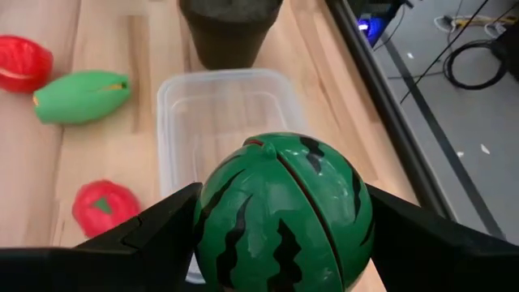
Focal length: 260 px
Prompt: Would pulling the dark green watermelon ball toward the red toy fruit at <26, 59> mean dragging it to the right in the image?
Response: No

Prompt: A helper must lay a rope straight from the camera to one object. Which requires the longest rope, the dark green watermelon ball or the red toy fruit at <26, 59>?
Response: The red toy fruit

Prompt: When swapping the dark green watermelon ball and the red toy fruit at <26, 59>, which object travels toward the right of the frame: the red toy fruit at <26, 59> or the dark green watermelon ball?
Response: The red toy fruit

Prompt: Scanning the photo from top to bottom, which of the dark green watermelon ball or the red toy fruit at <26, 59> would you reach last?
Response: The dark green watermelon ball

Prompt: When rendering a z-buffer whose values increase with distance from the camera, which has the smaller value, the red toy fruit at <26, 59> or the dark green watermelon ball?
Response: The dark green watermelon ball

